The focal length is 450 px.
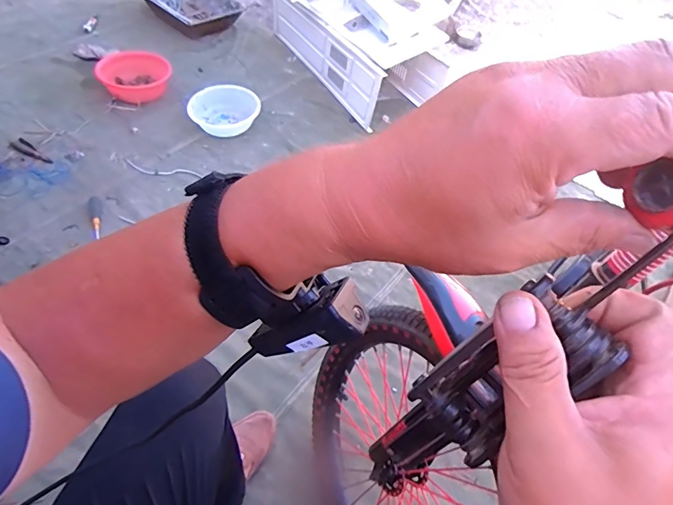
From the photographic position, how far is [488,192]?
0.535 feet

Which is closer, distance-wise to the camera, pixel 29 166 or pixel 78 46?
pixel 29 166

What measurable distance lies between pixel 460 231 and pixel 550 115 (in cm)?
5.0

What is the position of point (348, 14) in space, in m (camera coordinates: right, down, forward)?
(0.049, -0.947, 1.790)

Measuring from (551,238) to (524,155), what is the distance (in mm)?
45

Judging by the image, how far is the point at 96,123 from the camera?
169.1 cm

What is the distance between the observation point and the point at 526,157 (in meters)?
0.155

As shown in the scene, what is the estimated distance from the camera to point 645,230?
0.183 m

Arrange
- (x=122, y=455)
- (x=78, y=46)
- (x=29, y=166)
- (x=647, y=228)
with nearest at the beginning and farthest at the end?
(x=647, y=228) → (x=122, y=455) → (x=29, y=166) → (x=78, y=46)

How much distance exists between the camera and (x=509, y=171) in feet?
0.519

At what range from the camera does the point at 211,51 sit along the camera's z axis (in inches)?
77.44

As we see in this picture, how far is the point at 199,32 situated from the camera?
2.047 m

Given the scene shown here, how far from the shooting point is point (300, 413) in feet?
3.406

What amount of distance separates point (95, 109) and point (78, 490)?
62.74 inches

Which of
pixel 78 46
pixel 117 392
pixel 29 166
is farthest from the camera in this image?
pixel 78 46

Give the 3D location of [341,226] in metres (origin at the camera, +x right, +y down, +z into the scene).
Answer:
(0.002, -0.011, 0.197)

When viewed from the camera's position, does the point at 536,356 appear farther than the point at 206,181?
No

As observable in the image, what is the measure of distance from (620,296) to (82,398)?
275 millimetres

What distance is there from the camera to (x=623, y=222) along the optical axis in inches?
7.21

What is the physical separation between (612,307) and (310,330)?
148 mm

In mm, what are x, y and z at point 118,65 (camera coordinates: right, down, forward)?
(-838, -717, 1723)

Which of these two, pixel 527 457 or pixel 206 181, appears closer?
pixel 527 457

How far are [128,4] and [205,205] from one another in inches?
95.76
